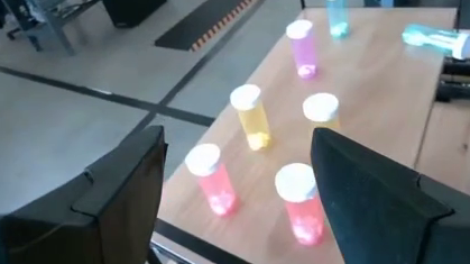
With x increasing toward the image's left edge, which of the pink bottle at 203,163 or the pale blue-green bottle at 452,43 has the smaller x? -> the pale blue-green bottle
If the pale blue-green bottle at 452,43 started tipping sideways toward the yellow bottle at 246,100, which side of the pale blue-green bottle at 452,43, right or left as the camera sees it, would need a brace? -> left
